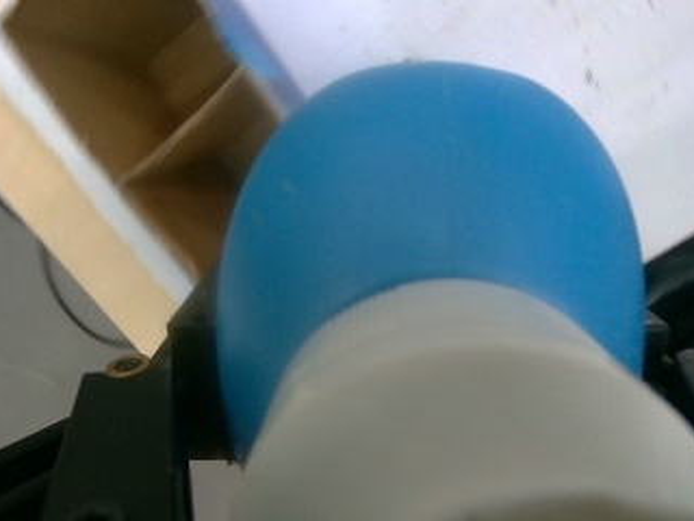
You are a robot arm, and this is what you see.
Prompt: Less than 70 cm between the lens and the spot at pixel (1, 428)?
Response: no

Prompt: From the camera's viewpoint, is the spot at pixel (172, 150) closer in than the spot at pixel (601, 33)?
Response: yes

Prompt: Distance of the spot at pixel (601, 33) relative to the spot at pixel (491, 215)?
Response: 37.6 cm

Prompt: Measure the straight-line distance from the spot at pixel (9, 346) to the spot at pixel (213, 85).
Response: 135.4 cm

